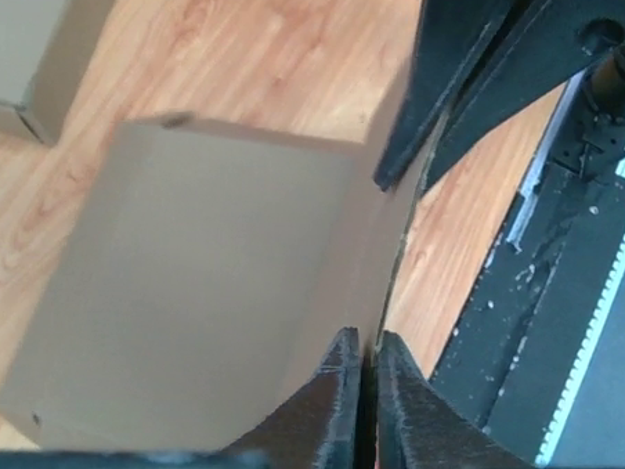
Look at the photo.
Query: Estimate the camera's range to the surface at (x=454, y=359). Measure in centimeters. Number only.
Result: 53.4
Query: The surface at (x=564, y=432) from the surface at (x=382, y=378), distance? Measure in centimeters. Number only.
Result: 48.6
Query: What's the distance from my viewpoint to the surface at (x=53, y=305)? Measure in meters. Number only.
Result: 0.527
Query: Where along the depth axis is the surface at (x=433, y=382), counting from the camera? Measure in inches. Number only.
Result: 20.7
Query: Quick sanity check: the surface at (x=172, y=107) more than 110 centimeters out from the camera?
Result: no
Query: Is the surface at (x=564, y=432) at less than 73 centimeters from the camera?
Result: yes
